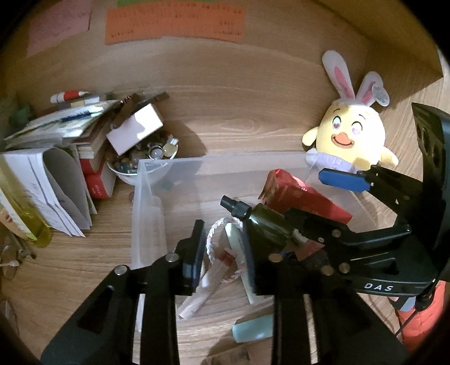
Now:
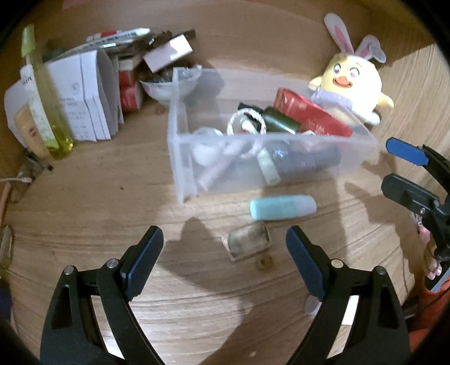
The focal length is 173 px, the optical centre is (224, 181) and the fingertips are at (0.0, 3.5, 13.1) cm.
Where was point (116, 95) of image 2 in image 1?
[81, 187]
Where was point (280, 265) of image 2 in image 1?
out of view
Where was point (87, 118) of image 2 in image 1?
[56, 216]
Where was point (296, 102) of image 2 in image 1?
[289, 189]
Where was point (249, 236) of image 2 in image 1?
[231, 359]
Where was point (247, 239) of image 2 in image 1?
[228, 361]
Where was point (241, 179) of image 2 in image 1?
[224, 302]
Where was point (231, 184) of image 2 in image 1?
[214, 309]
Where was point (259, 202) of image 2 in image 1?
[241, 326]
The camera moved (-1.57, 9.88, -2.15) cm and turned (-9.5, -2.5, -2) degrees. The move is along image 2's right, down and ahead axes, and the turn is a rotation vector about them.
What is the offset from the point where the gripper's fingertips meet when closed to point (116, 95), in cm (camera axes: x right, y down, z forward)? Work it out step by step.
Same point in image 1: (81, 187)
Lens distortion: too large to triangulate
Depth by eye ≈ 18.9 cm
Right of the camera ≈ -15.6 cm
Down from the camera ≈ -12.4 cm
Offset = (right, down, depth) − fingertips = (-15.6, -12.4, 18.9) − (0.0, 3.5, 13.1) = (-15.6, -15.9, 5.8) cm
Would closing now pinch that exact spot? no
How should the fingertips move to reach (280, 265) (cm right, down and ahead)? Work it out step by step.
Same point in image 1: out of view, so can't triangulate
Depth by eye ≈ 13.6 cm
Right of the camera ≈ 5.0 cm
Down from the camera ≈ 7.5 cm
Offset = (right, down, depth) − fingertips = (5.0, 7.5, 13.6) − (0.0, 3.5, 13.1) = (5.0, 4.0, 0.5) cm
Would closing now pinch that exact spot? no
